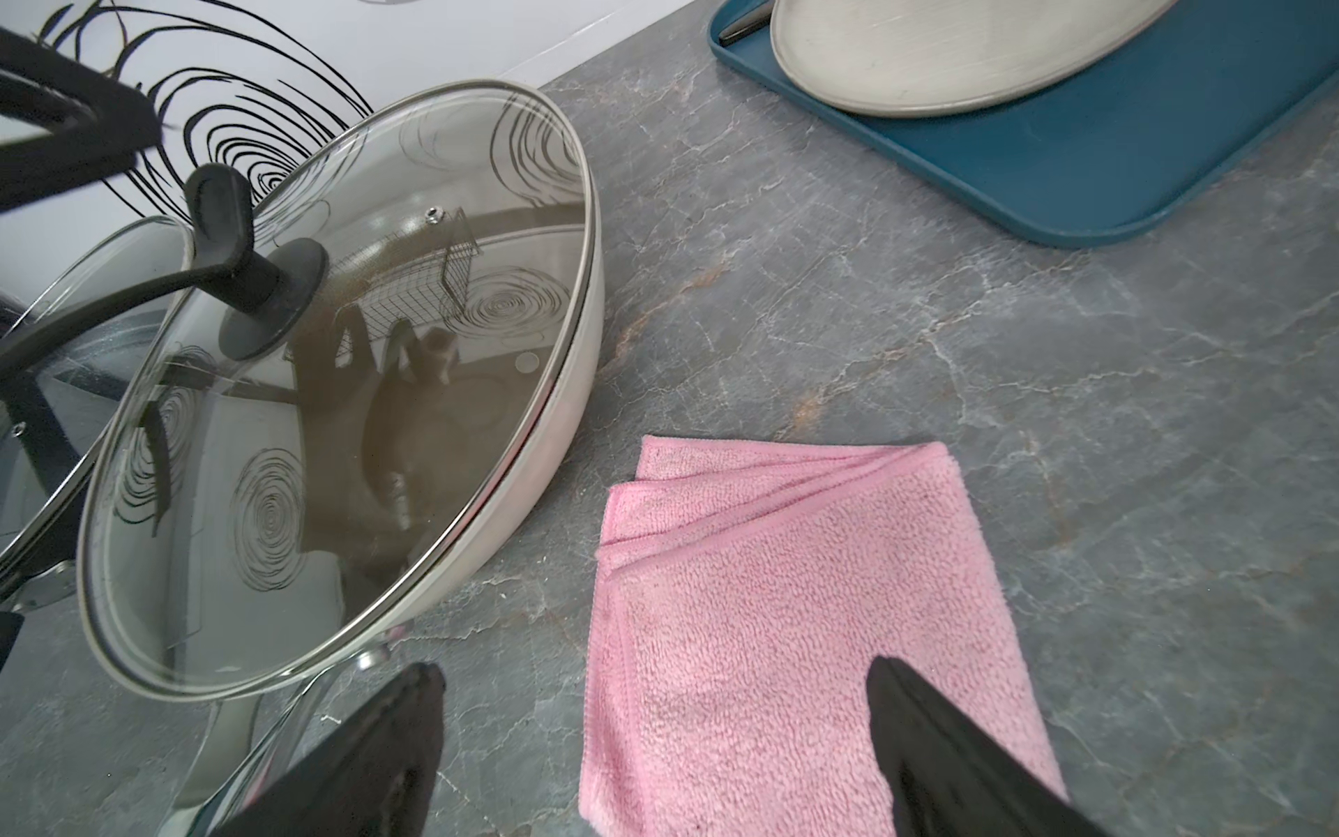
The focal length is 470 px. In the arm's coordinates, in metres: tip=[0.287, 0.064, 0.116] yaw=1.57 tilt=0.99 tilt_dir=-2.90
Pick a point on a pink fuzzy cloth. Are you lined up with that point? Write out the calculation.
Pink fuzzy cloth: pixel (761, 615)
Spot straight below the gripper: (748, 685)
Offset right in the image: about 0.007 m
Offset up in the image: about 0.023 m
Image right, in the arm's axes = (cos(yaw), sin(yaw)) = (cos(1.57), sin(1.57)) = (0.001, 1.000)
Image up, in the arm's axes = (-sin(yaw), cos(yaw)) = (-1.000, 0.001)
Move = offset right * image right + offset up * image up = 0.007 * (0.001, 1.000) + 0.023 * (-1.000, 0.001) = (-0.023, 0.007) m
Target = tip + move = (0.287, 0.064) + (-0.023, 0.007) = (0.264, 0.071) m
Distance to move = sqrt((-0.023)^2 + 0.007^2) = 0.024 m
Lined up (within 0.02 m)? 0.024 >= 0.02, so no
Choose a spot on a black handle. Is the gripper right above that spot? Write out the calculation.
Black handle: pixel (224, 224)
Spot straight below the gripper: (748, 685)
Offset right in the image: about -0.180 m
Offset up in the image: about 0.154 m
Image right, in the arm's axes = (cos(yaw), sin(yaw)) = (cos(1.57), sin(1.57)) = (0.001, 1.000)
Image up, in the arm's axes = (-sin(yaw), cos(yaw)) = (-1.000, 0.001)
Move = offset right * image right + offset up * image up = -0.180 * (0.001, 1.000) + 0.154 * (-1.000, 0.001) = (-0.154, -0.180) m
Target = tip + move = (0.287, 0.064) + (-0.154, -0.180) = (0.133, -0.116) m
Distance to move = sqrt((-0.154)^2 + (-0.180)^2) = 0.237 m
Lined up (within 0.02 m)? 0.237 >= 0.02, so no
